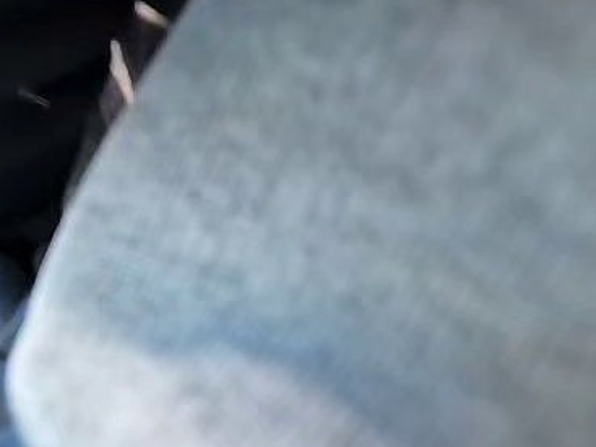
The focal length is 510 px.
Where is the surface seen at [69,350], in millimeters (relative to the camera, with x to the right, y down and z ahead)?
(-34, 19, 75)

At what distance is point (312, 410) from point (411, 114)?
36 millimetres

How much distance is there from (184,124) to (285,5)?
2.4 cm

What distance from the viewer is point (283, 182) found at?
0.07m

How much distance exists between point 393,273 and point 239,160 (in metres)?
0.02

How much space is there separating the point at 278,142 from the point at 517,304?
33 mm

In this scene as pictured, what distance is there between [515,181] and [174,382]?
0.175ft

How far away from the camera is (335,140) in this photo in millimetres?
62

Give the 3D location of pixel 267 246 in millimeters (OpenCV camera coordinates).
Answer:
(-4, 3, 66)

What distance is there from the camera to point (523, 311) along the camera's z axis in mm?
59

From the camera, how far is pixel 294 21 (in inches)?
2.47

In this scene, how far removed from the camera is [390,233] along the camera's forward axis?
0.06m

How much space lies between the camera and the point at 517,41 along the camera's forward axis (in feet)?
0.19

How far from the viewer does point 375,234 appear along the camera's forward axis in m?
0.06

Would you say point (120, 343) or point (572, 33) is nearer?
point (572, 33)

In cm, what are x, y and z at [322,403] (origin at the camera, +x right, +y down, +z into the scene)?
(0.3, 2.1, 6.3)

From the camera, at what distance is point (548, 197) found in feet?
0.19

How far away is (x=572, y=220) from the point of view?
0.06 m
